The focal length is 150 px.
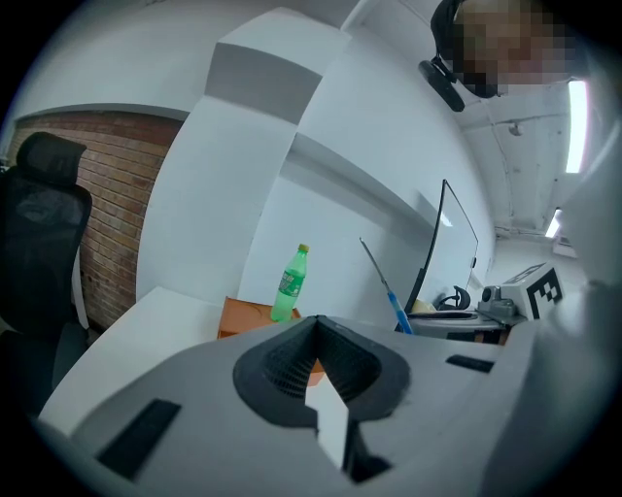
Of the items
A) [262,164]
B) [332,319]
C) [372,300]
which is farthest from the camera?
[372,300]

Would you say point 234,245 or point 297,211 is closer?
point 234,245

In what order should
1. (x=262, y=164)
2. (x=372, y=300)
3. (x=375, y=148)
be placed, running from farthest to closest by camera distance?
(x=372, y=300)
(x=375, y=148)
(x=262, y=164)

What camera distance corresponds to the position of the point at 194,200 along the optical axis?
0.39 m

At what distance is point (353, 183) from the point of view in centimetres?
78.0

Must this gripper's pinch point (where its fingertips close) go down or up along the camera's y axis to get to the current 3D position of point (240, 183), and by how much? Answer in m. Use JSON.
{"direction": "up", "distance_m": 0.258}

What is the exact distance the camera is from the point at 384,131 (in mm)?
643

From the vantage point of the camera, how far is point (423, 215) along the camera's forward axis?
0.82 metres

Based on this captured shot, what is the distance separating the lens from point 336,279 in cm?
83.5

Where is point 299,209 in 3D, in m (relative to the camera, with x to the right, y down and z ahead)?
(-0.063, -0.180, 0.699)

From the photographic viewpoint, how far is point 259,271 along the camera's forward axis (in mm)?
674

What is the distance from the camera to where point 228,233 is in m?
0.44

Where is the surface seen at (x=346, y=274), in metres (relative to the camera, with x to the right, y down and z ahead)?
(0.201, 0.169, 0.853)

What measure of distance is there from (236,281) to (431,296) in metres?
1.09

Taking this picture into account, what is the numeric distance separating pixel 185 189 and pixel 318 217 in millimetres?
578

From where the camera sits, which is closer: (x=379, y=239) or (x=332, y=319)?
(x=332, y=319)

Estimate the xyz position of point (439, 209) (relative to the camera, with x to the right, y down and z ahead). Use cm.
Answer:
(74.4, -21.7, 68.9)

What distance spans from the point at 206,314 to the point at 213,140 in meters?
0.57

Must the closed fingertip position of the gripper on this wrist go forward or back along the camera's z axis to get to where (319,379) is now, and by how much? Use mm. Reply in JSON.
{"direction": "forward", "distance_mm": 158}

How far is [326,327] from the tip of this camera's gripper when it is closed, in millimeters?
17

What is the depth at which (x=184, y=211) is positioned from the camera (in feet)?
1.25

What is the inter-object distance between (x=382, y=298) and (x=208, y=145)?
130.4 cm

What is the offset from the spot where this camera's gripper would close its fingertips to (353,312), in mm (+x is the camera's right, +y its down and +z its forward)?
(267, 396, 817)

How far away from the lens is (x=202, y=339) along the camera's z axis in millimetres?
280

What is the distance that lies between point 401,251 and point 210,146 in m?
1.25

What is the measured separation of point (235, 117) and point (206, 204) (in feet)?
1.07

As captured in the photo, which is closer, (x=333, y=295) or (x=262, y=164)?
(x=262, y=164)
